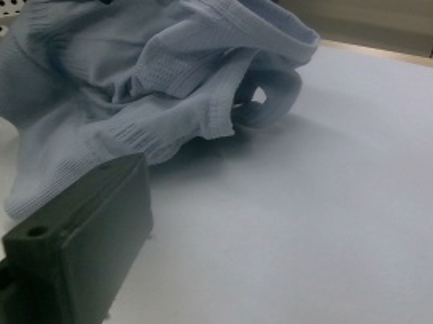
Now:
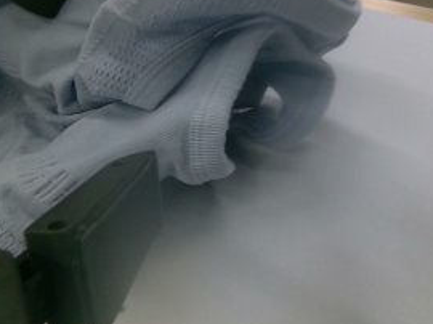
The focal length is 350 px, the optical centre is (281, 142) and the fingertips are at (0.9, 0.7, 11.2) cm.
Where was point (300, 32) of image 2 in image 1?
[279, 55]
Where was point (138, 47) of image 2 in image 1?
[177, 60]
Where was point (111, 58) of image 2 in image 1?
[159, 66]
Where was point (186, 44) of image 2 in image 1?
[206, 59]
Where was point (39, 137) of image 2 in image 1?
[95, 118]
